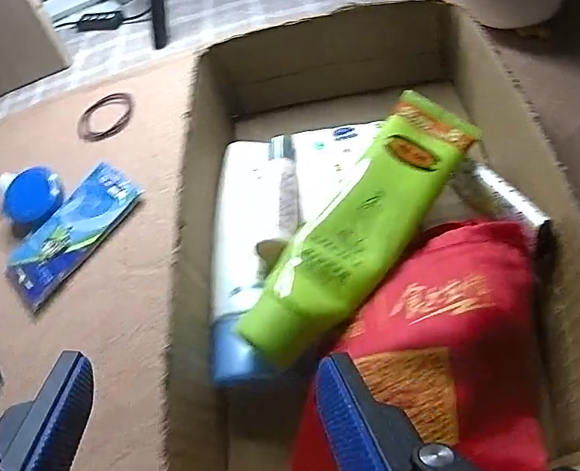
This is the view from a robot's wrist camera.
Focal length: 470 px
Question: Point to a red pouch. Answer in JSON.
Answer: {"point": [439, 321]}

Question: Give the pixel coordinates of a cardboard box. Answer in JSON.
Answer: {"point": [193, 206]}

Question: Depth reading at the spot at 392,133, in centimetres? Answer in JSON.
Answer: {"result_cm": 22.3}

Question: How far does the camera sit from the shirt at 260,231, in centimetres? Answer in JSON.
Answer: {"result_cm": null}

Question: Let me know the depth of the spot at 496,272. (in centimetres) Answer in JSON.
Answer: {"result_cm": 17.5}

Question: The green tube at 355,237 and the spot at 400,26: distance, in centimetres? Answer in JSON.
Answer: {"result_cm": 15.3}

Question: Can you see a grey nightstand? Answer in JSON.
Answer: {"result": false}

